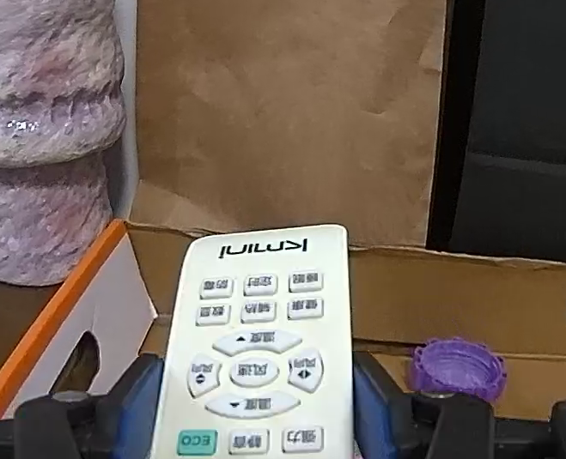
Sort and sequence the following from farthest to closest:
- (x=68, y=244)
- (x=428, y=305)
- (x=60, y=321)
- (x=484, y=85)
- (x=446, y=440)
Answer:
(x=68, y=244)
(x=428, y=305)
(x=484, y=85)
(x=60, y=321)
(x=446, y=440)

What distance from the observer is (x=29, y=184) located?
1.307 ft

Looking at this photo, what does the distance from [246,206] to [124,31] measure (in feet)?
0.53

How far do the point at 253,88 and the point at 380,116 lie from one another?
82mm

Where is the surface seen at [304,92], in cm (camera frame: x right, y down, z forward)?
(1.4, -8.6, 39.4)

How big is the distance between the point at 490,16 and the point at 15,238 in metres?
0.33

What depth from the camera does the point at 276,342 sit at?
0.492 ft

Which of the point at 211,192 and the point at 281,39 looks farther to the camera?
the point at 211,192

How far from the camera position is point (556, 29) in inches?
12.81

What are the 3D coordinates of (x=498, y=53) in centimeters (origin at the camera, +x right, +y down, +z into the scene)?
(12.1, -9.7, 33.3)

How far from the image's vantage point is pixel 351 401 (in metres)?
0.14

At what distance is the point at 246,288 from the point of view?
16.4cm

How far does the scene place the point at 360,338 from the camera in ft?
1.29

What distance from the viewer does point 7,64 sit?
345 mm

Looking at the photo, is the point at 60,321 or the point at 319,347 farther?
the point at 60,321

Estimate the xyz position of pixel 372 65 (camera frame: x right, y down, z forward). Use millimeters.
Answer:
(55, -101, 383)

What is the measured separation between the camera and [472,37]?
347 millimetres

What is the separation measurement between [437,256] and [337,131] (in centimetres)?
10.0

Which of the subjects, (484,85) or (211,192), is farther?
(211,192)

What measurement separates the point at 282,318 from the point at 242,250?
28mm

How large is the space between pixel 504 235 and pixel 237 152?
17.8cm

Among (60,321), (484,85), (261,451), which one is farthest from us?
(484,85)

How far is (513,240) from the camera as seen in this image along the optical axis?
1.218 ft
